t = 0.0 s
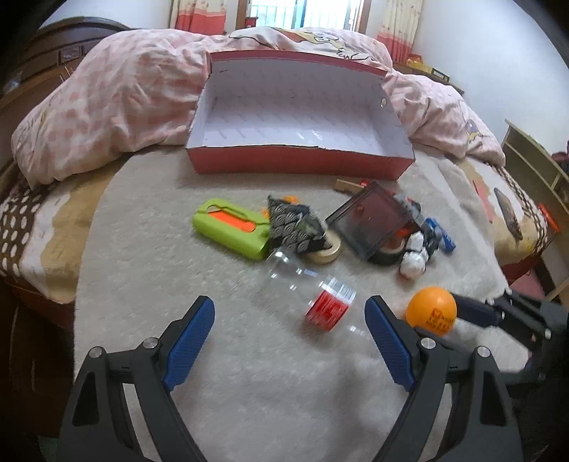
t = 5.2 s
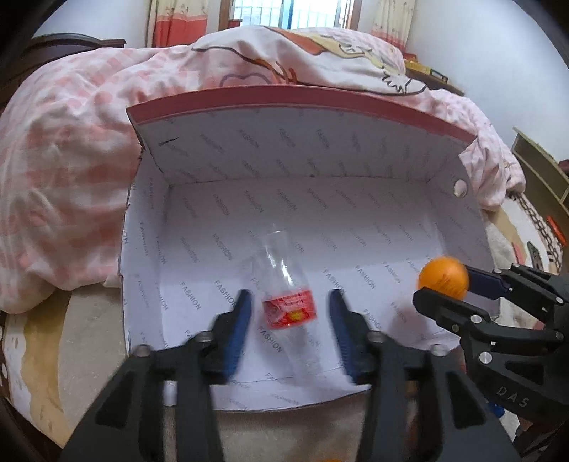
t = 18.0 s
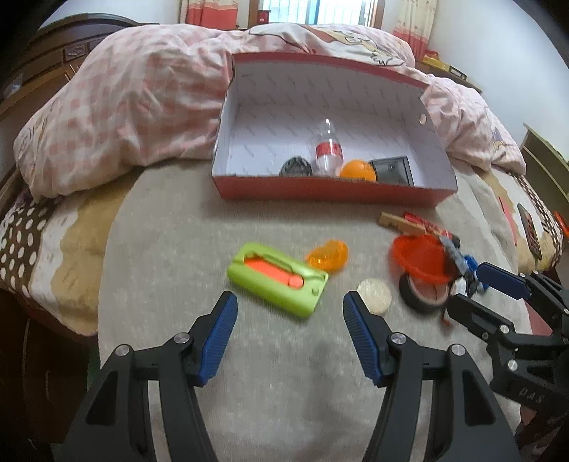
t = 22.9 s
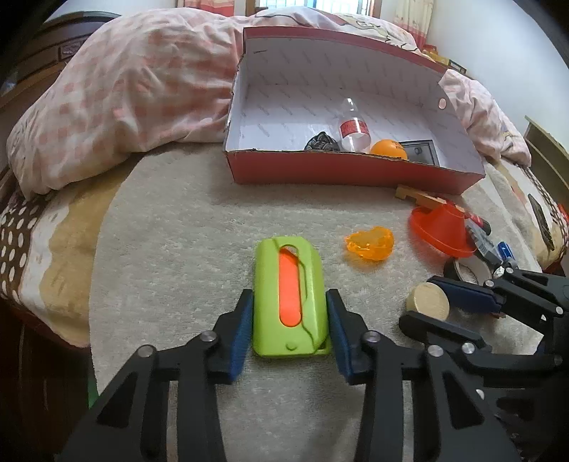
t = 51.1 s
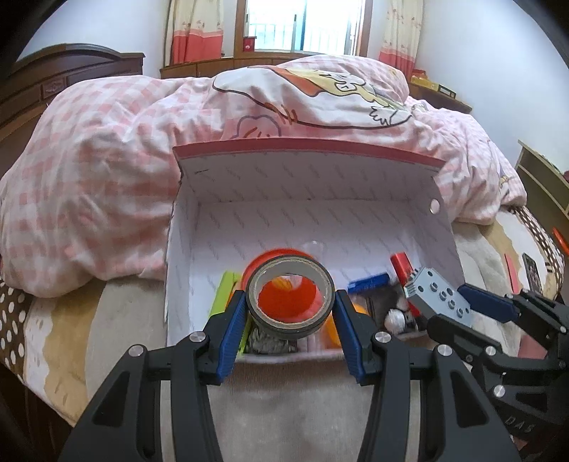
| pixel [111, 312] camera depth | 7.1 in |
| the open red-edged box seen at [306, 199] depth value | 9.8 in |
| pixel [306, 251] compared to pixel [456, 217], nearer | Pixel [306, 251] |
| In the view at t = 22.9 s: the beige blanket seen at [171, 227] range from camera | 6.1 in |
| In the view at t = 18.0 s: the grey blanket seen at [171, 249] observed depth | 7.1 in |
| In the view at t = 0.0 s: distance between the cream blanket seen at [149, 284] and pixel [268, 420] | 5.2 in |
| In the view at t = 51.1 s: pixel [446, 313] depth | 4.5 in |
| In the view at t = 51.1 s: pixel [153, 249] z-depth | 8.4 in |
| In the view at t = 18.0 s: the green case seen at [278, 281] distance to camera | 6.1 in |
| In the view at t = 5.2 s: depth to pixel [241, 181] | 7.0 in |
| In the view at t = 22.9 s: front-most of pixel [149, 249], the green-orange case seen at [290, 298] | The green-orange case seen at [290, 298] |
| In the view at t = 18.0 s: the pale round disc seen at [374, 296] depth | 6.1 in |
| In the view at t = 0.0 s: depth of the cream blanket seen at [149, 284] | 5.7 in |
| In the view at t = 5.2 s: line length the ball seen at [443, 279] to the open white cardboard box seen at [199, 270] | 6.6 in |
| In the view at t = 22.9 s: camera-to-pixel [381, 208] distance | 7.1 in |
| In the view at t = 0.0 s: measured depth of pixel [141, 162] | 10.0 in |
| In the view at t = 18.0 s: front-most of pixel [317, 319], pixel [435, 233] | Pixel [317, 319] |
